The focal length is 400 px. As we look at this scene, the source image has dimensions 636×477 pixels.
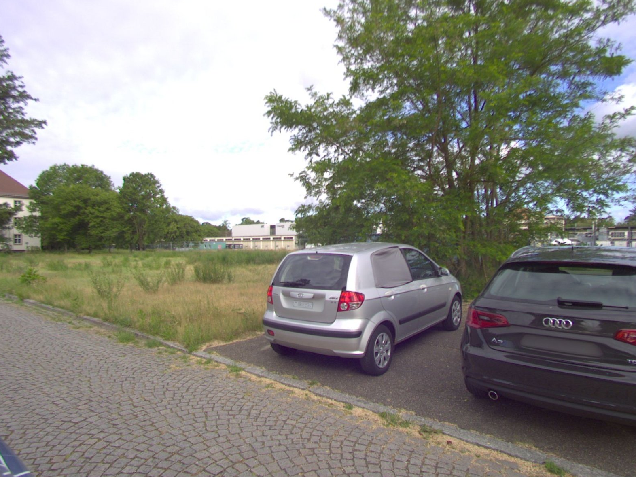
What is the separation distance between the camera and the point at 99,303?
384 inches

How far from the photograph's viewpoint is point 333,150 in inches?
375

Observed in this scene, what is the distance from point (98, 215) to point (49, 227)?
23.4 feet

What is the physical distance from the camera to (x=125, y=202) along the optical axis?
52.7 m

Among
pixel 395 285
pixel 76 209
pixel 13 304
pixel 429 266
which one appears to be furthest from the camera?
pixel 76 209

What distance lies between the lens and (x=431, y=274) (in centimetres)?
617

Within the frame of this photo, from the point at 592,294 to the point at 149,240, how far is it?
2284 inches

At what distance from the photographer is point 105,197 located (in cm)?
6434

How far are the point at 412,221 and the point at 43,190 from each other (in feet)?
282

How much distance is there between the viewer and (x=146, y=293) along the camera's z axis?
1251 centimetres

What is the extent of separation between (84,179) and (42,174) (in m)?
9.89

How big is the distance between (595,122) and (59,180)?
89.2 m

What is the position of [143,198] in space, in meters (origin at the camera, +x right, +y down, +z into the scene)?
(-24.32, -5.42, 55.73)

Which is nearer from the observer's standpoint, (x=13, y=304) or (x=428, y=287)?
(x=428, y=287)

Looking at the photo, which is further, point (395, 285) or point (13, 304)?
point (13, 304)

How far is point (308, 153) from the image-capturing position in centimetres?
965

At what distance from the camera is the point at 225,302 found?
379 inches

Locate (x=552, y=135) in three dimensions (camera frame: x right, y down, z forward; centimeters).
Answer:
(543, -231, 945)

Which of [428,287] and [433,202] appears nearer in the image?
[428,287]

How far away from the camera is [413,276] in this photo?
5.45 meters

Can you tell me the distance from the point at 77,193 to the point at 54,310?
201 feet

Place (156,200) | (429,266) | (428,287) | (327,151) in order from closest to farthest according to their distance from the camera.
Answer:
1. (428,287)
2. (429,266)
3. (327,151)
4. (156,200)

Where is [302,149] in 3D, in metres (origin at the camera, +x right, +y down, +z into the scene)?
(-0.40, -2.14, 9.97)
